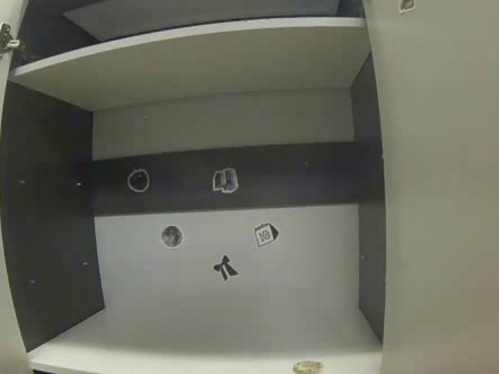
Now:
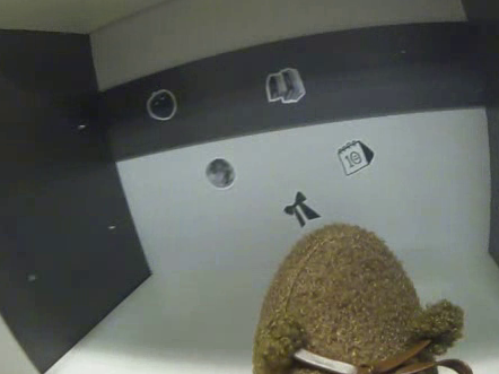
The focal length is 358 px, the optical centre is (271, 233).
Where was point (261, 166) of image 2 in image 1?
[200, 235]
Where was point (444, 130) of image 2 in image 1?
[328, 219]
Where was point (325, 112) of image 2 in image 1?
[250, 201]
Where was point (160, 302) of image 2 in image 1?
[110, 325]
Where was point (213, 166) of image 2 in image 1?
[167, 231]
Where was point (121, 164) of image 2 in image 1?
[98, 219]
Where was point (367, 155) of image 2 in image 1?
[274, 233]
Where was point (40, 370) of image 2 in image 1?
[26, 348]
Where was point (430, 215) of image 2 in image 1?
[314, 277]
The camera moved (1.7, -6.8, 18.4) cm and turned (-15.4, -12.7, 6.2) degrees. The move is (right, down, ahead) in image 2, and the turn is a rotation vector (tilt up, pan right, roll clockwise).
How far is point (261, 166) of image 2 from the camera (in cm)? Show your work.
In image 1: (200, 235)
Lens distortion: too large to triangulate
Depth by eye ≈ 44.3 cm
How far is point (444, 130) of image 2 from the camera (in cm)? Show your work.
In image 1: (328, 219)
Lens distortion: too large to triangulate
Depth by eye ≈ 36.9 cm
